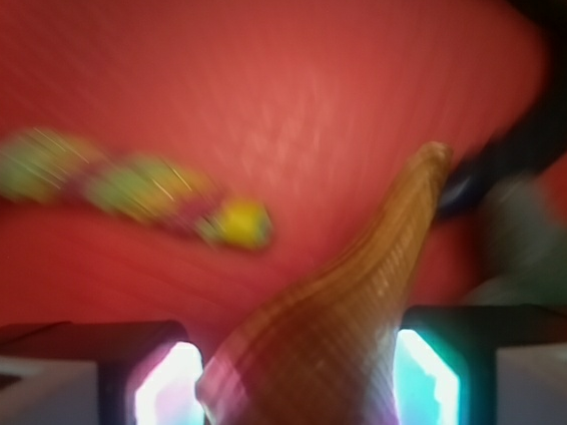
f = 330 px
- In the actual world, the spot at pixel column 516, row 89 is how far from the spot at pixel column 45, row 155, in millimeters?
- It comes to 149 millimeters.
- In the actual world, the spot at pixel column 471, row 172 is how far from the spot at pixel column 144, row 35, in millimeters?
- It comes to 109 millimeters.
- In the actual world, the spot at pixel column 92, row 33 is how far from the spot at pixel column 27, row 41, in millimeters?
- It comes to 24 millimeters.
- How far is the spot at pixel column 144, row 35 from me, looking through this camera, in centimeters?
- 10.4 centimeters or so.
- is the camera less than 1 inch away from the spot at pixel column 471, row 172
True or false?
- False.
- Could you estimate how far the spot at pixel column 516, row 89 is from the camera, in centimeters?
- Estimated at 10.8 centimeters.
